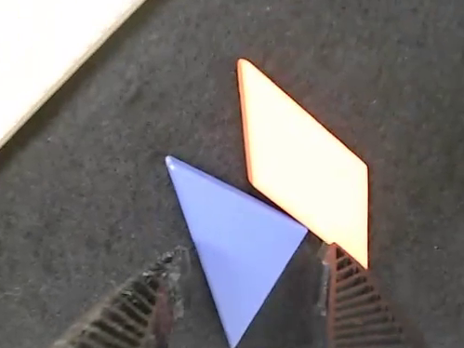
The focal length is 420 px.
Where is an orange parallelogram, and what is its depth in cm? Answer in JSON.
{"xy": [300, 167], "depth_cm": 12.7}
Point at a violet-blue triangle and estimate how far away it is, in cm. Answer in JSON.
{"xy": [240, 234], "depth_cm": 12.6}
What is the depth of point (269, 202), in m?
0.130
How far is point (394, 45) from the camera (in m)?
0.120
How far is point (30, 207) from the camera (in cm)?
12.4
